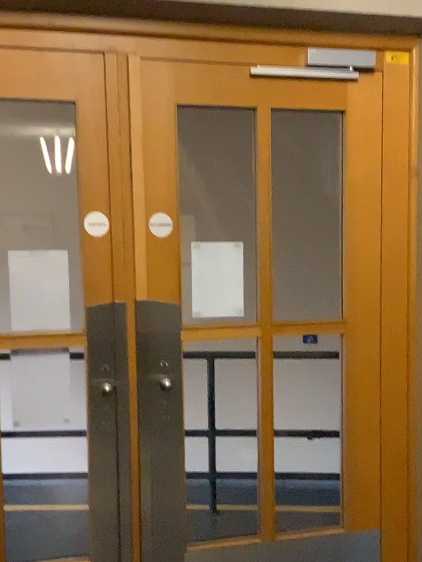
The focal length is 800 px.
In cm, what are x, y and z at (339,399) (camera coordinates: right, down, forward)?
(55, 50, 337)

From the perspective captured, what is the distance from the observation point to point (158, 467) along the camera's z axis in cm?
313

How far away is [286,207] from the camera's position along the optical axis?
498cm

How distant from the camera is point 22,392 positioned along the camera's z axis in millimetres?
3052

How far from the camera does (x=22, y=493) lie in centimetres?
415

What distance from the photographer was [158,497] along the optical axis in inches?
123

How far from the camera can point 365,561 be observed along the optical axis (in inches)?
131

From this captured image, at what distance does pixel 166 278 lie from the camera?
311 cm

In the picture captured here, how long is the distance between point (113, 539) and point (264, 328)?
3.31ft

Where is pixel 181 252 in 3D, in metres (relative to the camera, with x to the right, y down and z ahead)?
(-0.11, -0.11, 3.14)

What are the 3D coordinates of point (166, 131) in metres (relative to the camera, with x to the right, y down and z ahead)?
(-0.17, -0.56, 3.08)

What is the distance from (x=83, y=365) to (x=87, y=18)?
1.25 metres

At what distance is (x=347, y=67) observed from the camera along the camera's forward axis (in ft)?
10.5

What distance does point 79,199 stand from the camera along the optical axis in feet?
9.93
